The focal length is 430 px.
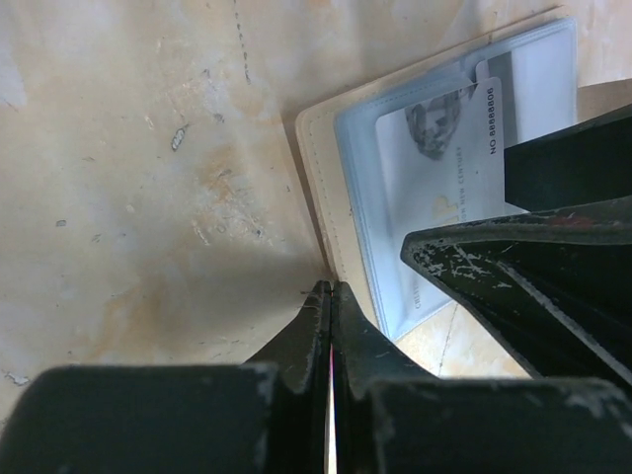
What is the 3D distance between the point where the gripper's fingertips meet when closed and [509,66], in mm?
118

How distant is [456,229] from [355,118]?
4.9cm

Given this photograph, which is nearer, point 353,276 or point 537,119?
point 353,276

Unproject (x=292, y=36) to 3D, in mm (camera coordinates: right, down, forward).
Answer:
(-7, -59, 125)

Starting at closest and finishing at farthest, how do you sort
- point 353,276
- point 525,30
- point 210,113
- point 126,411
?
point 126,411
point 210,113
point 353,276
point 525,30

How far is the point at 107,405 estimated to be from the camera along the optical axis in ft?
0.108

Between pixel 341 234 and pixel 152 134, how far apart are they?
0.068 m

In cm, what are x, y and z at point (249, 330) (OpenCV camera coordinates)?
(-2.2, 3.1, 14.1)

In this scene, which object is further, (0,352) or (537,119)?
(537,119)

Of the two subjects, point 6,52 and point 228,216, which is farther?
point 228,216

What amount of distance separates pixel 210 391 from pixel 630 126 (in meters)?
0.159

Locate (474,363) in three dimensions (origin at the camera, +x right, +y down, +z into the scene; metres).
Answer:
(0.084, 0.067, 0.223)

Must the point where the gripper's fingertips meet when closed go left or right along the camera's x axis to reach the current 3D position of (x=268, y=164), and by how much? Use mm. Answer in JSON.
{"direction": "left", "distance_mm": 20}

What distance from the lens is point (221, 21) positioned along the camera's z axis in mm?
114

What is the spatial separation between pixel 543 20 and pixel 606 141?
8.0 centimetres

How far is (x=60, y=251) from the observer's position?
4.16 inches

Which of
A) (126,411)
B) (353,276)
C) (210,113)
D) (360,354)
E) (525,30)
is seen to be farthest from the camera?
(525,30)

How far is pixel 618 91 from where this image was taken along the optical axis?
19.4 centimetres

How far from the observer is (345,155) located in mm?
140

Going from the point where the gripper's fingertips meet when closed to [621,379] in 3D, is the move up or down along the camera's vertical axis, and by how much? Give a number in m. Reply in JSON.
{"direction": "down", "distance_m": 0.018}

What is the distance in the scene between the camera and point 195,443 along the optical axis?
3.1 cm

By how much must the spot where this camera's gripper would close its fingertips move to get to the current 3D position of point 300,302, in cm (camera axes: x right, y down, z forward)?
(-1.1, 0.4, 0.0)

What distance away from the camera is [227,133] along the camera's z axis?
0.122 metres

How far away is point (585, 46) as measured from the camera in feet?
0.694

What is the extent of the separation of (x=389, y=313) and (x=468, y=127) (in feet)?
0.258

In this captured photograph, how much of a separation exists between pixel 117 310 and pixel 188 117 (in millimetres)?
55

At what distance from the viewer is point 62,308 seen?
0.109m
